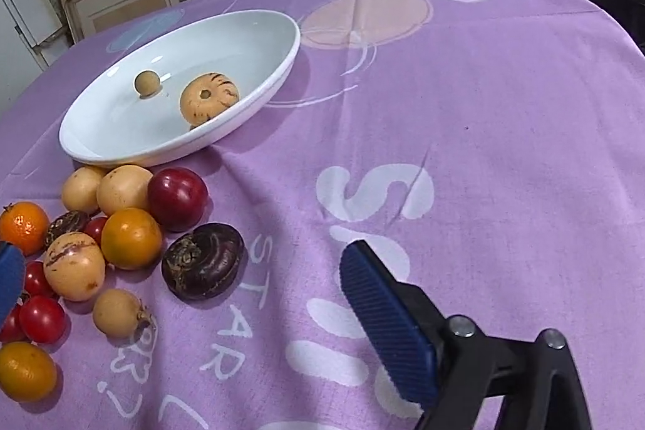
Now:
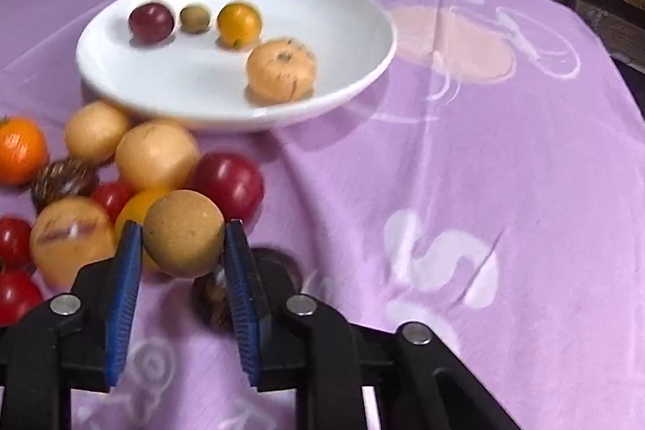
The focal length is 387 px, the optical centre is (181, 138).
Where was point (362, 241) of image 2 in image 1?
[295, 201]
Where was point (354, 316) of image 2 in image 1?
[295, 257]
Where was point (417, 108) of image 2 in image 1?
[337, 84]
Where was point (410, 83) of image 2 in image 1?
[330, 67]
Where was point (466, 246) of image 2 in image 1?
[394, 173]
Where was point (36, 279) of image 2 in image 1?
[58, 303]
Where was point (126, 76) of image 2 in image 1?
[103, 145]
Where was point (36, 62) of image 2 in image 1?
[36, 158]
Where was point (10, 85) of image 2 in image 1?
[20, 180]
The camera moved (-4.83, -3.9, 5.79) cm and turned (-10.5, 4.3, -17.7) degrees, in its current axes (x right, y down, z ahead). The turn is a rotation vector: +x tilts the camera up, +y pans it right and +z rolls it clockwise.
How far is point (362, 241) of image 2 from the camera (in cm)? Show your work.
In image 1: (295, 201)
Lens distortion: too large to triangulate
Depth by eye ≈ 17.6 cm
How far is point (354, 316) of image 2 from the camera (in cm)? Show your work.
In image 1: (295, 257)
Lens distortion: too large to triangulate
Depth by eye ≈ 14.3 cm
